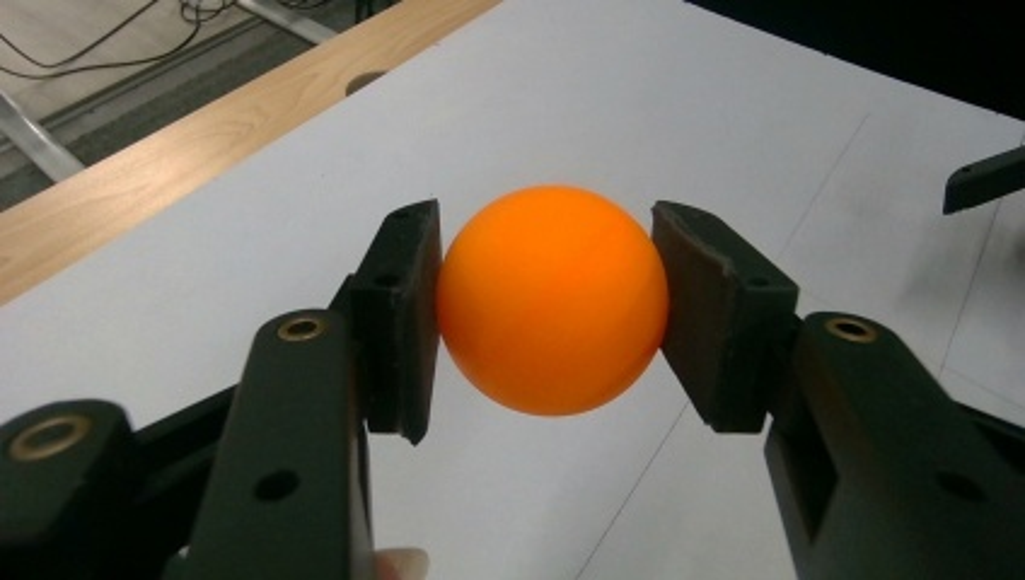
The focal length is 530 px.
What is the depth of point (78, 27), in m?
1.697
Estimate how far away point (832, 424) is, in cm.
6.6
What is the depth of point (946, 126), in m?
0.376
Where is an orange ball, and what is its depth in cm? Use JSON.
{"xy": [552, 291], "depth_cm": 9.0}
